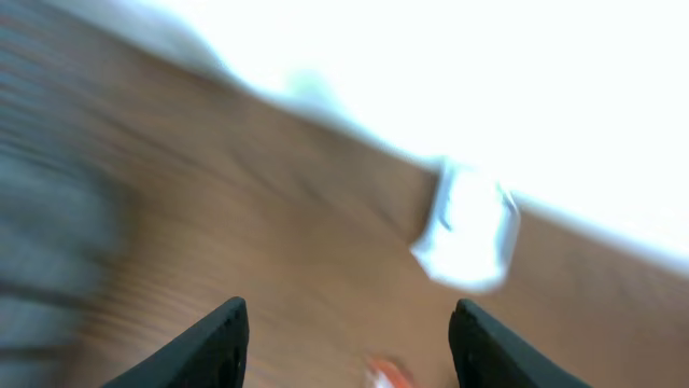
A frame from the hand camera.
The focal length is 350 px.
Input: Estimate the camera's range to point (495, 66). Give it in millimeters.
Output: 367 mm
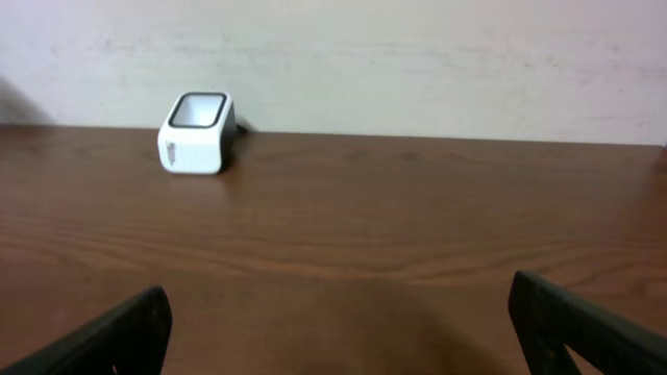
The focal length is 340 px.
Input: Estimate the camera's range to point (328, 70). Give it in millimeters.
Output: 559 mm
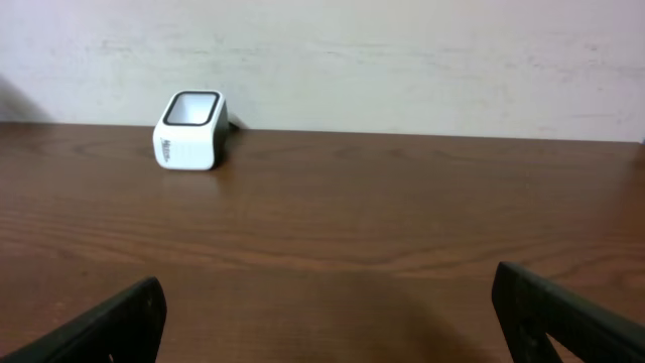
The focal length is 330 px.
Input: Estimate the camera's range to point (234, 129). Give it in millimeters.
Output: 627 mm
